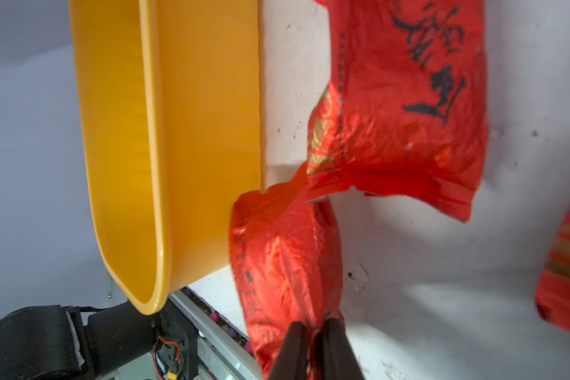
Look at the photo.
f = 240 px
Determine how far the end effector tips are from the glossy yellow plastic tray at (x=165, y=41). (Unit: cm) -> 12.1 cm
